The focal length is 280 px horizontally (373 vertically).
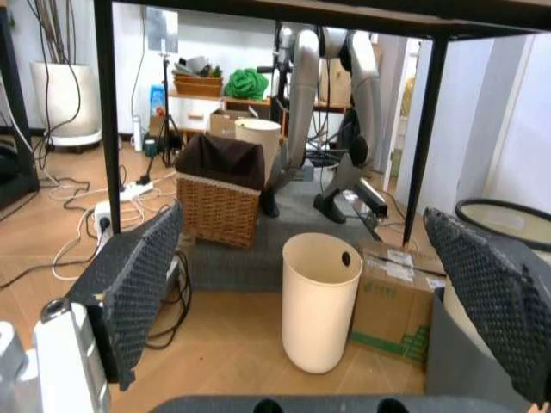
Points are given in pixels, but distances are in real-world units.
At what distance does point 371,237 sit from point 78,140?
2183 millimetres

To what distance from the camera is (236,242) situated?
1.068m

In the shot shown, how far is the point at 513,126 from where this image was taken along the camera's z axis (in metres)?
1.075

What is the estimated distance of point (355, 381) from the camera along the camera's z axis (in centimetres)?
79.7

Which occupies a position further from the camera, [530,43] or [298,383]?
[530,43]

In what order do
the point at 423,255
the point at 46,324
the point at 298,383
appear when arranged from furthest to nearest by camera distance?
the point at 423,255, the point at 298,383, the point at 46,324

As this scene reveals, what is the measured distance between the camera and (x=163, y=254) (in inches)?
3.98

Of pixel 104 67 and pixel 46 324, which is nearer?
pixel 46 324

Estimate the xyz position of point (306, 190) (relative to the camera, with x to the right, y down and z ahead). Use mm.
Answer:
(198, -79, 1639)

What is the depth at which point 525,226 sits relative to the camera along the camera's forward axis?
65.3cm

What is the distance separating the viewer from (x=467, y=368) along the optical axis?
0.607m

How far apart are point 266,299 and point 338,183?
0.541m

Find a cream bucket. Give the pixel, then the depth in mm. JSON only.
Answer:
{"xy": [319, 299], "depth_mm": 704}

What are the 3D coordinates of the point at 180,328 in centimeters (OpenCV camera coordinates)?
(-29.7, 29.0, 89.9)

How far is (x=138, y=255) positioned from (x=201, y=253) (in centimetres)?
98.1

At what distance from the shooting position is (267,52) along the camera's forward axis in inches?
100.02

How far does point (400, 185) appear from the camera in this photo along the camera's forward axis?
1.972 metres

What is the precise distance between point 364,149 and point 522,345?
1117 mm
